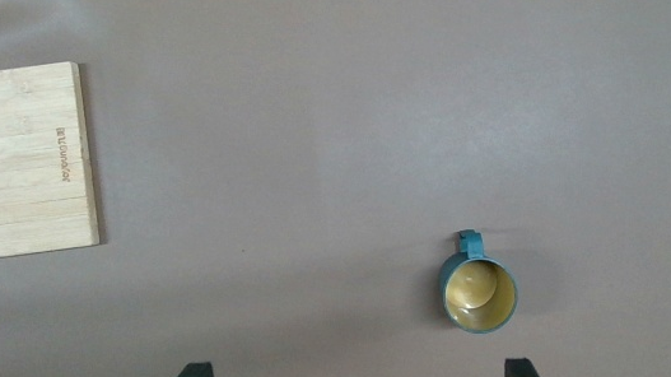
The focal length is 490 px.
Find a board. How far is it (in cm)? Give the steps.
Location: (40, 198)
Edges: (20, 67), (42, 251)
Span in the image = √((42 - 20)² + (251 - 67)²) = 185 px
Real span ≈ 23.7 cm
Depth = focal length · real span / span in the image = 490 · 23.7 / 185 = 62.8 cm
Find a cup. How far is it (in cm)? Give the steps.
Location: (478, 288)
Edges: (450, 257), (502, 324)
Span in the image = √((502 - 450)² + (324 - 257)²) = 85 px
Real span ≈ 10.0 cm
Depth = focal length · real span / span in the image = 490 · 10.0 / 85 = 57.6 cm
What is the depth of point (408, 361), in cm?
63.3
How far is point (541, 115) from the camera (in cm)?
63.1
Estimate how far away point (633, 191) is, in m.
0.628
